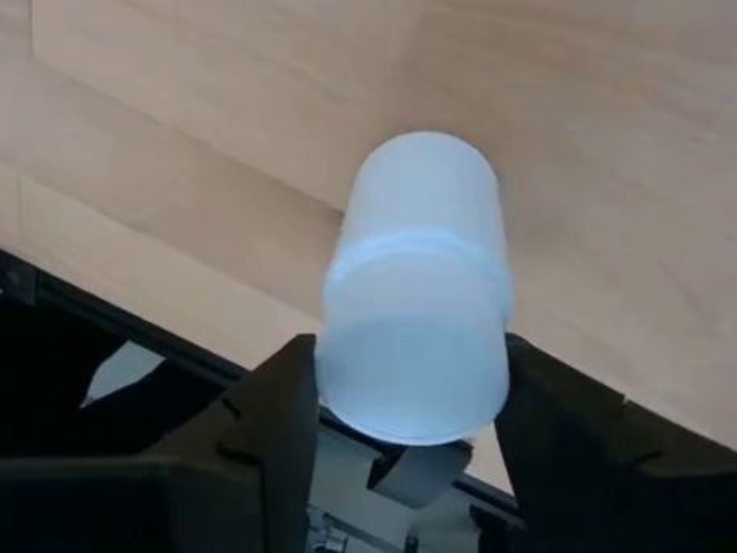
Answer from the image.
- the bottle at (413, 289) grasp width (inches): 1.5
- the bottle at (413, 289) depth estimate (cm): 9.3
